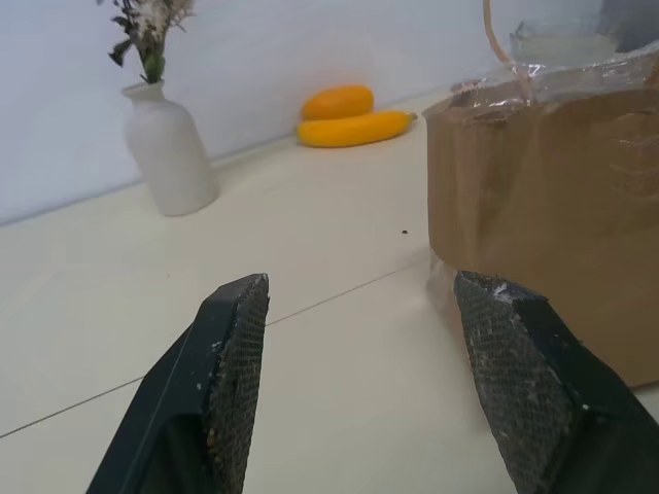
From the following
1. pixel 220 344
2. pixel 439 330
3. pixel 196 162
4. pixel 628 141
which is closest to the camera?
pixel 220 344

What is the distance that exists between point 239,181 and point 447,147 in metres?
0.41

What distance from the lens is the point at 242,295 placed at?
8.3 cm

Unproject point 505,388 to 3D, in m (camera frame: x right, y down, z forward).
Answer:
(0.033, 0.026, 0.076)

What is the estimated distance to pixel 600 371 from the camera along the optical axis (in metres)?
0.06

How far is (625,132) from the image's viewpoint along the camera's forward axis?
143 millimetres

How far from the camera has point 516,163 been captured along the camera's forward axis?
150 millimetres

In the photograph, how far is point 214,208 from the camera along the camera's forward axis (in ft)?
1.57

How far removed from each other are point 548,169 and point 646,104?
39 millimetres

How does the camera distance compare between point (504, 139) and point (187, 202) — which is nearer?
point (504, 139)

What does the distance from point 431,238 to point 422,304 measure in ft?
0.23

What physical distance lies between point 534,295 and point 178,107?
1.504ft

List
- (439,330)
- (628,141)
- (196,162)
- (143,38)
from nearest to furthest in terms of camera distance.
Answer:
(628,141) < (439,330) < (143,38) < (196,162)

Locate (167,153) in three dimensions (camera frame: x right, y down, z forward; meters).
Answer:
(-0.176, -0.104, 0.443)

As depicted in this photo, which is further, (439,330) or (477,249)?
(439,330)

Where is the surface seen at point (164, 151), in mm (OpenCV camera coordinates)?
(-179, -106, 441)

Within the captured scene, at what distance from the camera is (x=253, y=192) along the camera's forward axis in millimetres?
495

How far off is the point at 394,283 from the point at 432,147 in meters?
0.13

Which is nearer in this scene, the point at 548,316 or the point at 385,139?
the point at 548,316

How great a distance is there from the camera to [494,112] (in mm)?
148

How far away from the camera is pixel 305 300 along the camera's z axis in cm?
30.2

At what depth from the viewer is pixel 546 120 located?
14.3 centimetres

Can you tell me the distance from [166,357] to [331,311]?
21.8cm
